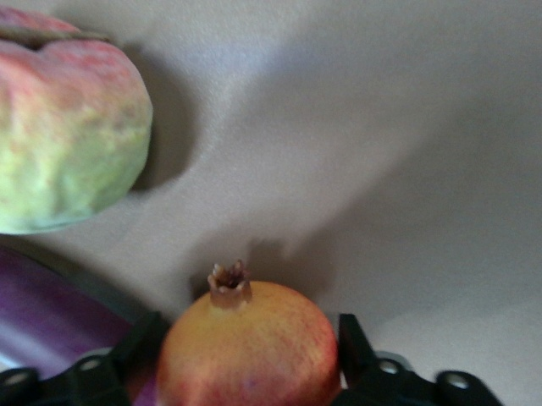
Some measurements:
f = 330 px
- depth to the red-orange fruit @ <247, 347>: 11 centimeters
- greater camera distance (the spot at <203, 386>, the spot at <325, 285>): the spot at <325, 285>
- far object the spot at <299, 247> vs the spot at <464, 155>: the spot at <299, 247>
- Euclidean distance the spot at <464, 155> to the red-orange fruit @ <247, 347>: 11 centimeters
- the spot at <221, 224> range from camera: 15 centimeters
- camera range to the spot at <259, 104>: 13 centimeters
